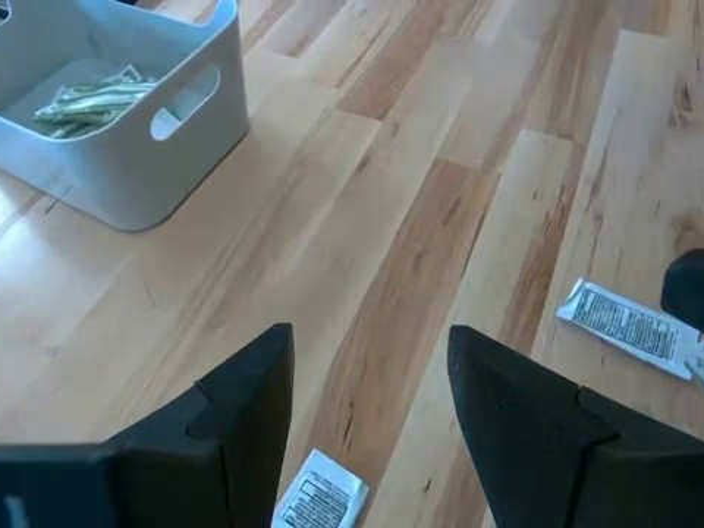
Query: Checking: how far is pixel x=257, y=181 from my camera right now?
Result: The depth of pixel x=257, y=181 is 31.0 centimetres.
Query: Please tell me the depth of pixel x=417, y=358 as seen from the camera.
Result: The z-distance from the camera to pixel x=417, y=358 is 24.0 centimetres.
Query: Is distance camera to pixel x=194, y=456 smaller than 3 centimetres?
Result: No.
